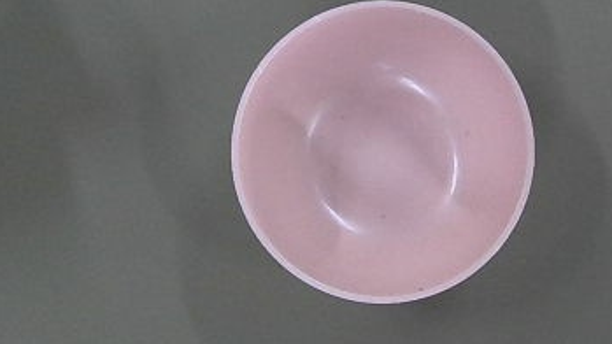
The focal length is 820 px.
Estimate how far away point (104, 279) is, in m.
0.398
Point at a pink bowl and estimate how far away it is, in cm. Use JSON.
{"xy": [384, 139], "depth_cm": 41.5}
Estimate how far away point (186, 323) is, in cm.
39.7
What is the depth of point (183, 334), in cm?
39.6
